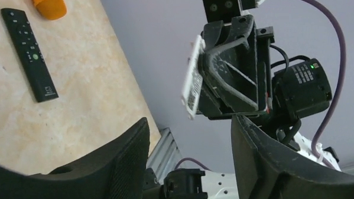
From the image, the width of the black remote @ (29, 55) is estimated at 3.5 centimeters.
The estimated length of the black remote @ (29, 55) is 15.0 centimeters.
The estimated distance from the printed label @ (195, 80) to the black remote @ (29, 55) is 34.5 centimeters.
